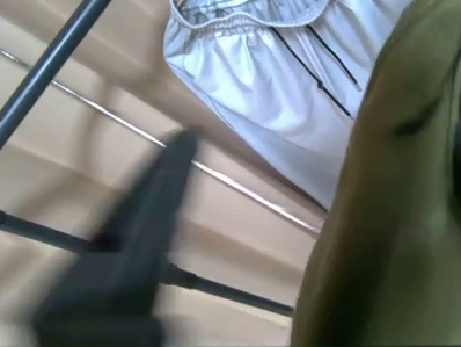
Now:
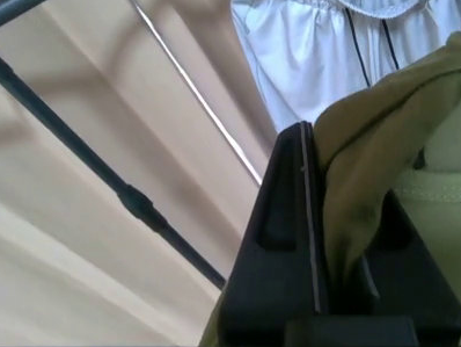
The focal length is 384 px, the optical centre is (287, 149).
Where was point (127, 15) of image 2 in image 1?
[81, 111]
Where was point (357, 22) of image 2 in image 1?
[284, 33]
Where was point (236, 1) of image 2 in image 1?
[170, 55]
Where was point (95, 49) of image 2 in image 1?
[63, 154]
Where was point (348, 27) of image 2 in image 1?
[277, 39]
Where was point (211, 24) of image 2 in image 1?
[157, 85]
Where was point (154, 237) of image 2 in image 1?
[187, 289]
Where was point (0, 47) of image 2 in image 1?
out of view
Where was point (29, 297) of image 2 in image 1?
out of view
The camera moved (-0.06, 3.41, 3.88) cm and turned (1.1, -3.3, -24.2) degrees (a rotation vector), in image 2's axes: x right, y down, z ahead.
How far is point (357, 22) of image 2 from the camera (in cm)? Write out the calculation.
In image 1: (284, 33)
Lens distortion: small
With the camera's turn undone = (284, 33) rotated by (-1.1, 3.3, 24.2) degrees = (352, 54)
Shift in y = 54 - 22 = 32 px
Pixels from centre = 54 - 149 = -95 px
Depth = (focal length * move down - pixels from centre * move ahead) / shift = (384 * 3.41 - (-95) * 3.88) / 32 = (1309.44 - (-368.6)) / 32 = 1678.04 / 32 = 52.4 cm
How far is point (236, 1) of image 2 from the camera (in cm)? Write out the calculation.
In image 1: (170, 55)
Lens distortion: small
With the camera's turn undone = (170, 55) rotated by (-1.1, 3.3, 24.2) degrees = (240, 29)
Shift in y = 29 - 1 = 28 px
Pixels from centre = 29 - 149 = -120 px
Depth = (focal length * move down - pixels from centre * move ahead) / shift = (384 * 3.41 - (-120) * 3.88) / 28 = (1309.44 - (-465.6)) / 28 = 1775.04 / 28 = 63.4 cm
